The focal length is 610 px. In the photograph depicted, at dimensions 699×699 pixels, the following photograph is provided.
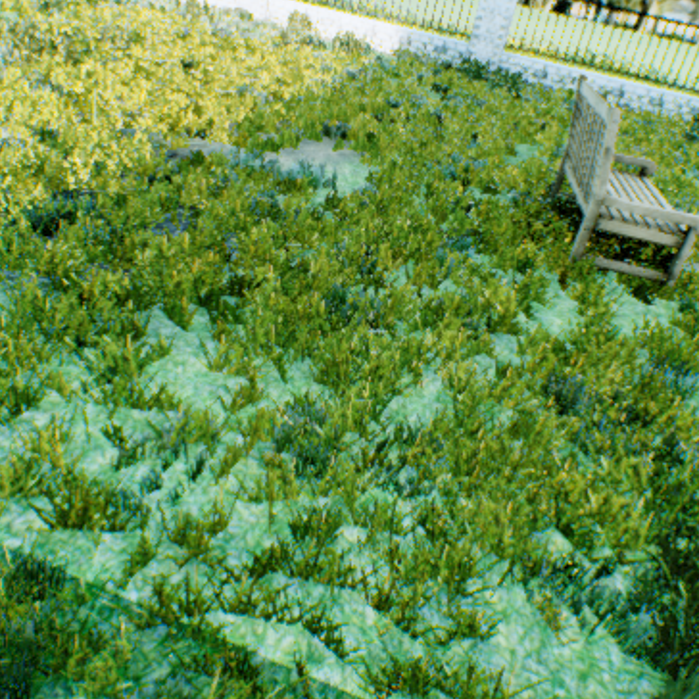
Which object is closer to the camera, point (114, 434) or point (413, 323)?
point (114, 434)

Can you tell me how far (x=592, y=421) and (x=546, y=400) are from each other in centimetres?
26

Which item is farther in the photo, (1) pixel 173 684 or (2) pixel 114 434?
(2) pixel 114 434

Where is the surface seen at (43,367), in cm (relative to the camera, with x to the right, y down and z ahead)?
(-152, 6, 318)

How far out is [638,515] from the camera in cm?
299

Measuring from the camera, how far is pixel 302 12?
43.7 ft

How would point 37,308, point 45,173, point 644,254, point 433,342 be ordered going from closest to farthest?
point 37,308, point 433,342, point 45,173, point 644,254

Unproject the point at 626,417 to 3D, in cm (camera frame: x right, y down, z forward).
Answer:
(153, 35, 343)

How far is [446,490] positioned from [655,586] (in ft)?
2.99

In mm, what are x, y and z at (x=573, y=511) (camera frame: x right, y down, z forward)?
(992, 688, 2820)

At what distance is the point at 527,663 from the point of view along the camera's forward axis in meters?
2.40

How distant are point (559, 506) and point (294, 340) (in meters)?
1.55

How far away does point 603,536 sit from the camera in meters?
2.84

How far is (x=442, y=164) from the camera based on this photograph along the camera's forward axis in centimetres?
665

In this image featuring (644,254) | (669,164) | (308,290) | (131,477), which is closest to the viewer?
(131,477)

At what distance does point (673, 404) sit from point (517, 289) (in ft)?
5.00

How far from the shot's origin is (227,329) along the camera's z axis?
348 centimetres

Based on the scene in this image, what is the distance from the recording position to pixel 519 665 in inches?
94.1

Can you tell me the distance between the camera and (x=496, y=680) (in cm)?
233

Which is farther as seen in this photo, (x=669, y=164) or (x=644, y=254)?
(x=669, y=164)

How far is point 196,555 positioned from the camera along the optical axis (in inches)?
98.4

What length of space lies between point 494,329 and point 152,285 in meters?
2.22

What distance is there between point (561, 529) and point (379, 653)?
1044 millimetres
